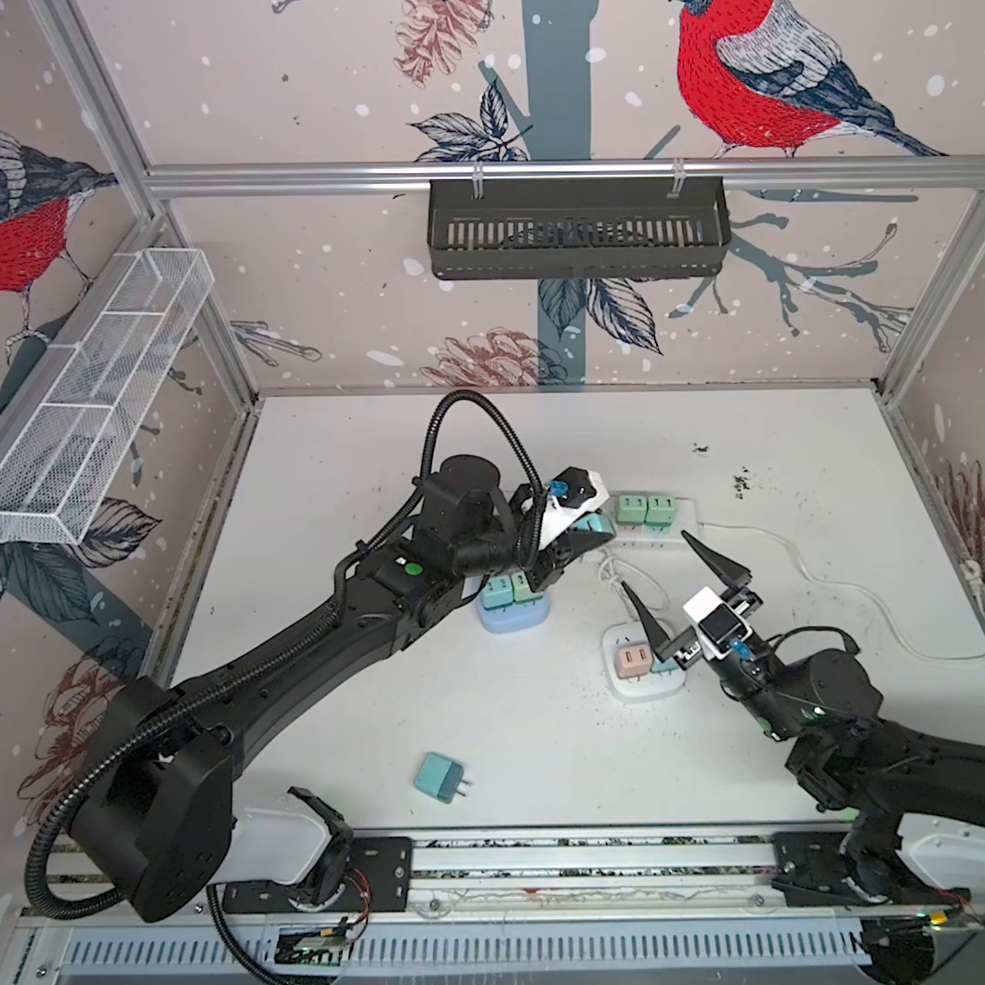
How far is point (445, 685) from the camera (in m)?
0.895
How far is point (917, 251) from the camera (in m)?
1.061
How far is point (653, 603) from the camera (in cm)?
96.2
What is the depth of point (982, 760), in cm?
53.1
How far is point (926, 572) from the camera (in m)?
0.996
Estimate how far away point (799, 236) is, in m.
1.045
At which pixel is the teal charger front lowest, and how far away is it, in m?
(443, 779), 0.794 m
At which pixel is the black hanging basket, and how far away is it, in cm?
(540, 228), 107.1 cm
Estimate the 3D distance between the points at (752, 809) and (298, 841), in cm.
51.0
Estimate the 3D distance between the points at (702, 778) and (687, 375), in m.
0.697
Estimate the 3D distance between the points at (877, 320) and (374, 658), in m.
1.025
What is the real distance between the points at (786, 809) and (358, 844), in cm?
50.1
